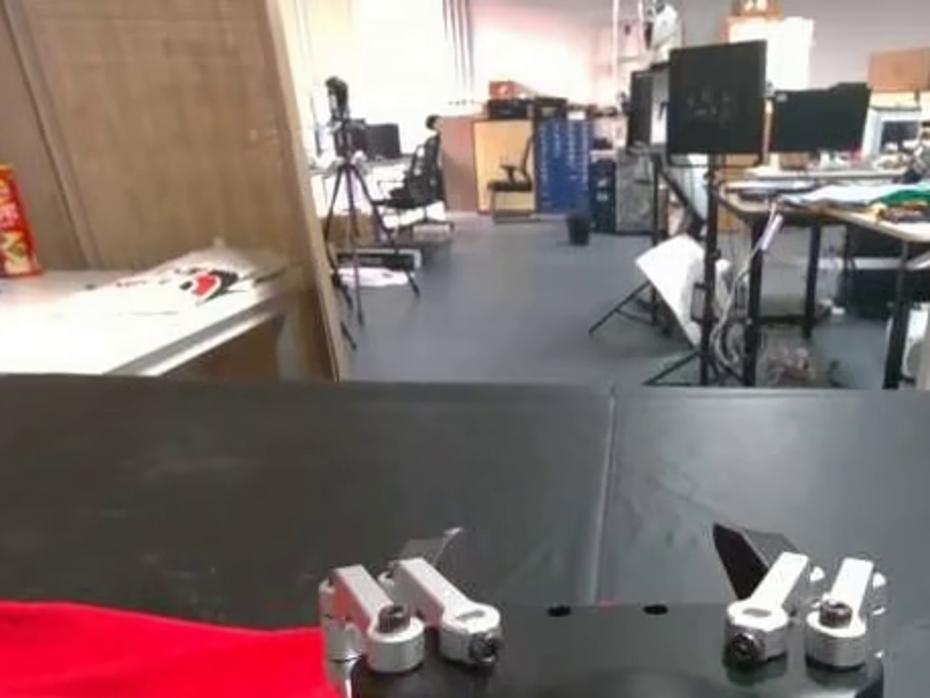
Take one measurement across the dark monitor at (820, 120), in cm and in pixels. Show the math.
Physical size ≈ 31.6 cm
Opposite edges: (820, 90), (820, 151)
Size in the image = 151 - 90 = 61 px
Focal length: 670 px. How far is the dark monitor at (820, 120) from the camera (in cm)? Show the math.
Depth = focal length · physical size / size in the image = 670 · 31.6 / 61 = 347.1 cm
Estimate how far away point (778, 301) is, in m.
3.684
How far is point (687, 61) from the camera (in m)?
2.080
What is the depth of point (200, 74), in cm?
136.2
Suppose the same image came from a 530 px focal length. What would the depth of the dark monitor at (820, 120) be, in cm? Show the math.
Depth = focal length · physical size / size in the image = 530 · 31.6 / 61 = 274.6 cm
